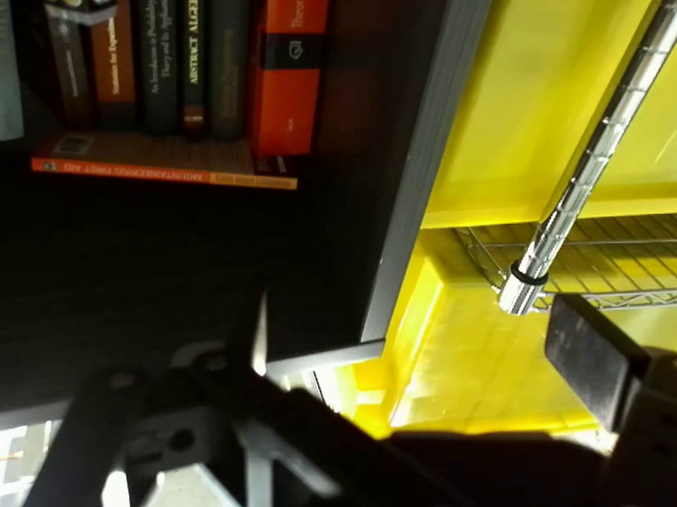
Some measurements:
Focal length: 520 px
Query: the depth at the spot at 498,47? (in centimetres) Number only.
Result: 35.7
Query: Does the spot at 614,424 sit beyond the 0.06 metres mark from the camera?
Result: Yes.
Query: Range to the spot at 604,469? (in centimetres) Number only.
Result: 7.9
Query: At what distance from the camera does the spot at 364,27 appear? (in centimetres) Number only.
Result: 35.8
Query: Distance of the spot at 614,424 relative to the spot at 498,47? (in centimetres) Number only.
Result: 29.2
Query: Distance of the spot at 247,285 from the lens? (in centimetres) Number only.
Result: 48.6
